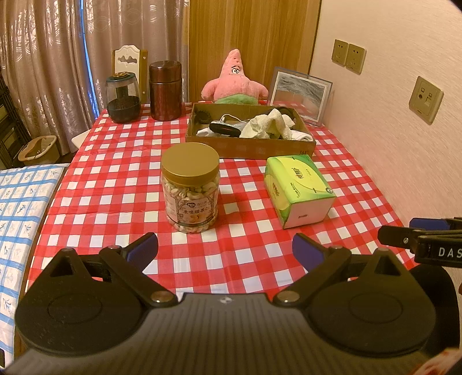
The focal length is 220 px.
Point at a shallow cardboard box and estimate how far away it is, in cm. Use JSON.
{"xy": [248, 148], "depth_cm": 54.1}
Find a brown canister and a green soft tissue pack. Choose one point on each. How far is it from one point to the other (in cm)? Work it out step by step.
Brown canister: at (165, 90), depth: about 63.3 cm
Green soft tissue pack: at (299, 189), depth: about 37.0 cm
Gap in the image plane: about 45.1 cm
Depth gap = 63.3 - 37.0 = 26.3 cm
Total distance = sqrt(gap in the image plane^2 + depth gap^2) = sqrt(45.1^2 + 26.3^2) = 52.2 cm
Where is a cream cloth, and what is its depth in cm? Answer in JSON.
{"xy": [267, 125], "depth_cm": 52.0}
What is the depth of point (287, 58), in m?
0.759
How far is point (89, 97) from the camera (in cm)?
142.2
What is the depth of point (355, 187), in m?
0.507
